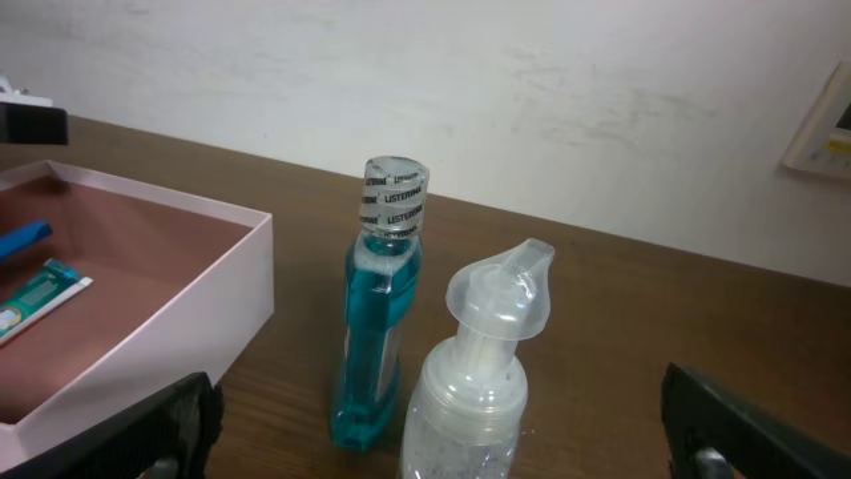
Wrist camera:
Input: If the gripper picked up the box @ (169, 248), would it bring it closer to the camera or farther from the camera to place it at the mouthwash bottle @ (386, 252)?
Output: closer
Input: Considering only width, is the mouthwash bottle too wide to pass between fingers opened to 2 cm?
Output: yes
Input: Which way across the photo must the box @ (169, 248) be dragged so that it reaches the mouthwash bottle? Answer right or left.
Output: right
